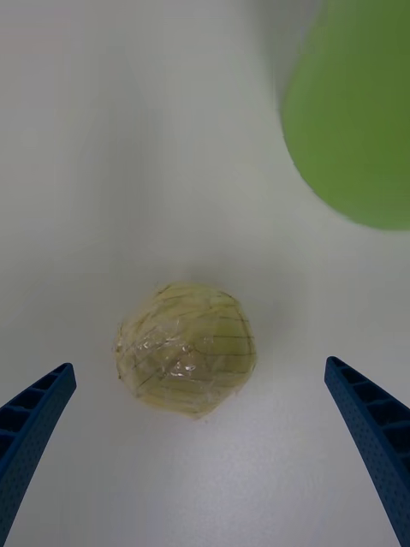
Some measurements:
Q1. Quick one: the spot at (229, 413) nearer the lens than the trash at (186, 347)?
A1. no

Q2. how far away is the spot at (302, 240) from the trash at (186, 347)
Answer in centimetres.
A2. around 12.3 centimetres

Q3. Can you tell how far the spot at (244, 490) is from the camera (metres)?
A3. around 0.189 metres

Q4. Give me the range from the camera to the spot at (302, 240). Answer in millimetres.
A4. around 223 millimetres

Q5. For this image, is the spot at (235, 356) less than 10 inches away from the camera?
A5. yes

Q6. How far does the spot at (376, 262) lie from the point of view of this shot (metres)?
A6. around 0.223 metres

